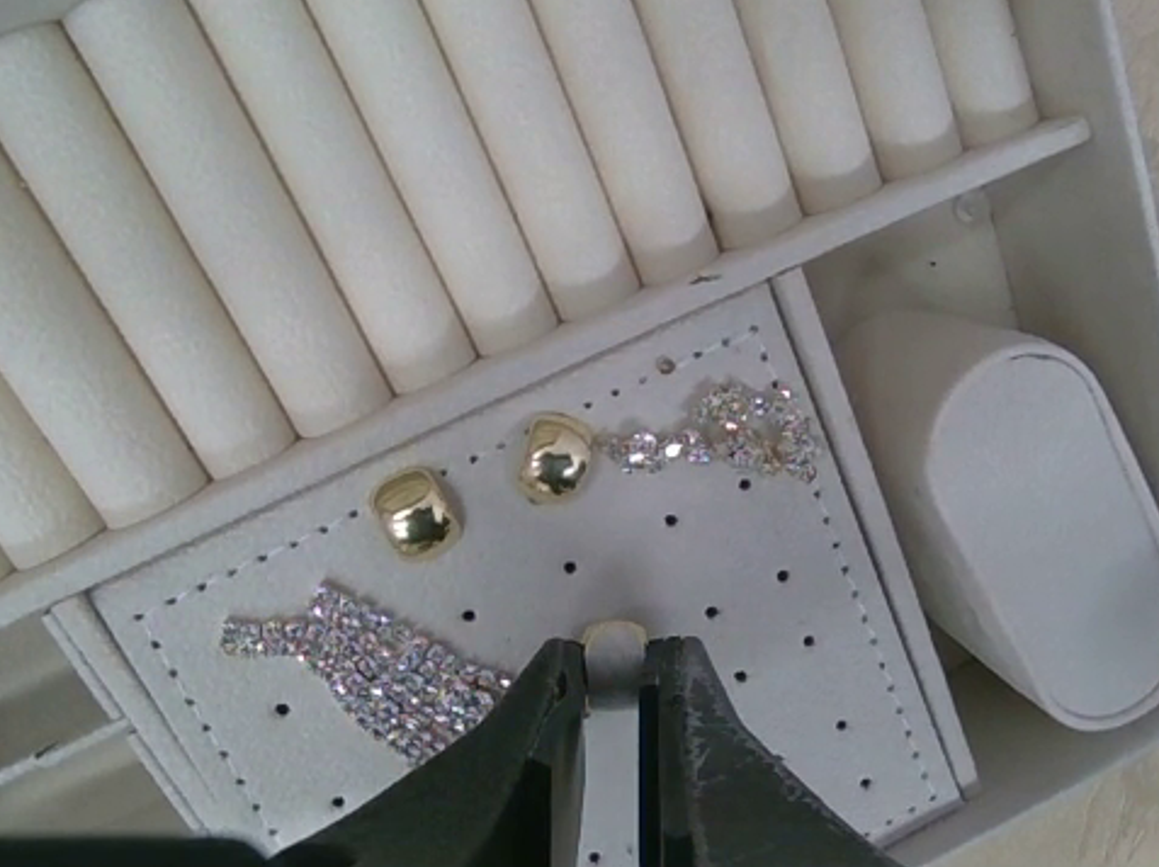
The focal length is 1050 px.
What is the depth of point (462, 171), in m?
0.140
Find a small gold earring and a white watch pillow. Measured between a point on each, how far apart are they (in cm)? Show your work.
Small gold earring: pixel (611, 630), depth ≈ 15.5 cm
White watch pillow: pixel (1026, 511), depth ≈ 15.9 cm
Difference across the image ≈ 6.5 cm
Depth difference = 15.9 - 15.5 = 0.4 cm
Total distance = √(difference across the image² + depth difference²) = √(6.5² + 0.4²) = 6.5 cm
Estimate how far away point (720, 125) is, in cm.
14.8
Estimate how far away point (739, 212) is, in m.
0.151
